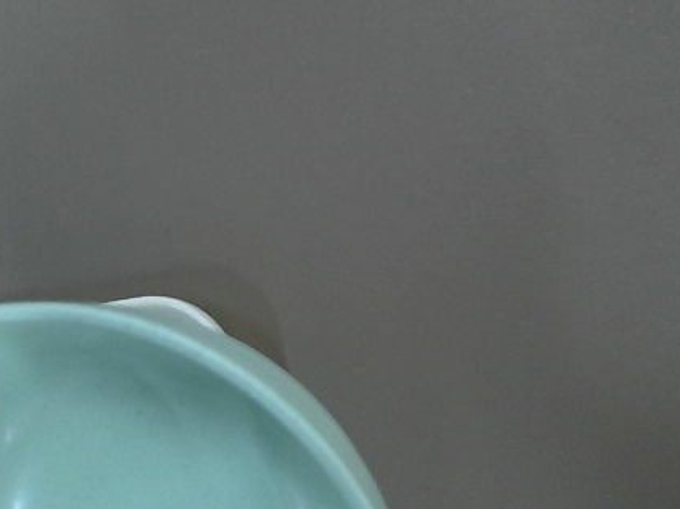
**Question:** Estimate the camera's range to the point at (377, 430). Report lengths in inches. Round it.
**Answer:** about 12 in

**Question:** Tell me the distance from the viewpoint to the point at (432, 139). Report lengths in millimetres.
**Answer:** about 277 mm

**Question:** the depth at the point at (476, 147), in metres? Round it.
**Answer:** about 0.27 m

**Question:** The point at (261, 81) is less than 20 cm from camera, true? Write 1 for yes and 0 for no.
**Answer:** 0

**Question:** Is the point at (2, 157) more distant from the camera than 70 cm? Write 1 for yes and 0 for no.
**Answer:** 0

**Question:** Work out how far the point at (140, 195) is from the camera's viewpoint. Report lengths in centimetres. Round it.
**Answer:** about 31 cm

